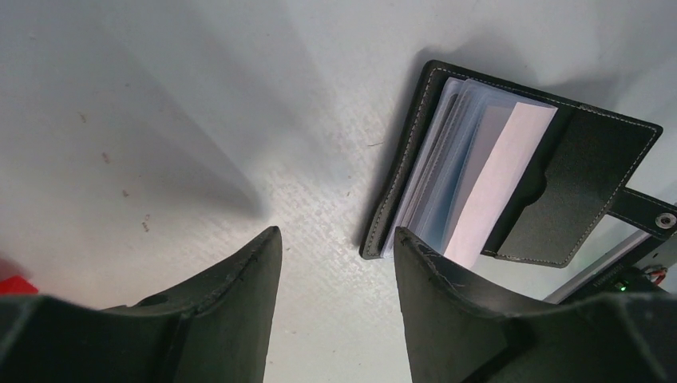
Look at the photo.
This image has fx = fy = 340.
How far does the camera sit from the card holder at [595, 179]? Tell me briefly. Roughly 20.0 cm from the viewpoint.
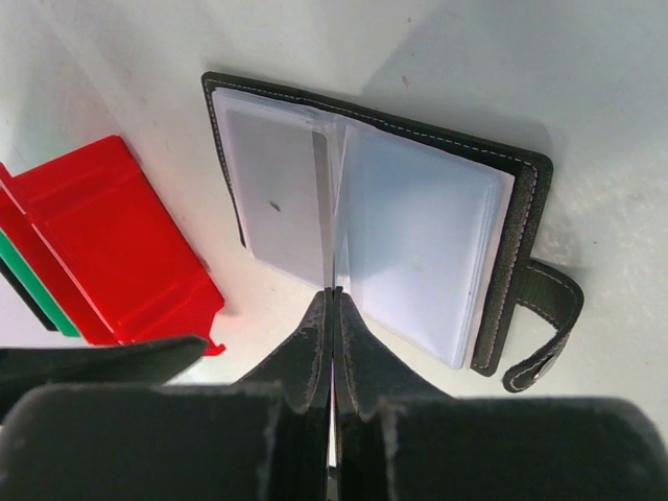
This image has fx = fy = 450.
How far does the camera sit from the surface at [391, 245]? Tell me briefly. Roughly 18.7 cm from the viewpoint.
